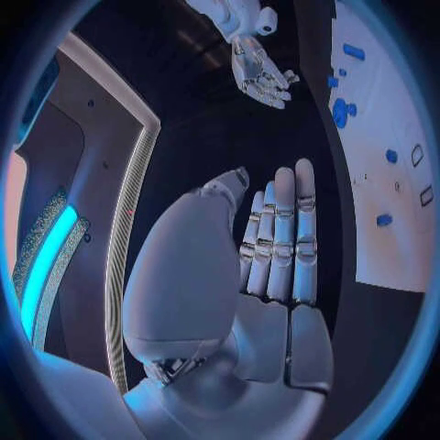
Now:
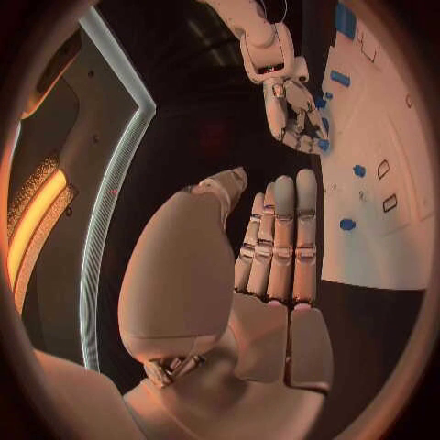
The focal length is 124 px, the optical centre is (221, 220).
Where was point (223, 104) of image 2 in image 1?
[226, 105]
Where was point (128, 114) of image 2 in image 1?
[135, 134]
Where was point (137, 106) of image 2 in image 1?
[142, 125]
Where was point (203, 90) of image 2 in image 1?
[205, 95]
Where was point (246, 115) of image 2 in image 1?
[252, 112]
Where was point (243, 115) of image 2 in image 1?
[249, 112]
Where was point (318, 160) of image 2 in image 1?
[339, 147]
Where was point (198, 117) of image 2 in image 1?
[203, 124]
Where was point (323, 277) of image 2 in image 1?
[357, 279]
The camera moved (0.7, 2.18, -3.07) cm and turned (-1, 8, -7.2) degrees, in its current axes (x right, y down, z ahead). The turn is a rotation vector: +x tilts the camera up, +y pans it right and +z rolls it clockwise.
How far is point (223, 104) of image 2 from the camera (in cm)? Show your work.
In image 1: (226, 105)
Lens distortion: too large to triangulate
Estimated depth ~ 98.4 cm
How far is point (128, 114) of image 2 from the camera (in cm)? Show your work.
In image 1: (135, 134)
Lens distortion: too large to triangulate
Estimated depth ~ 112.6 cm
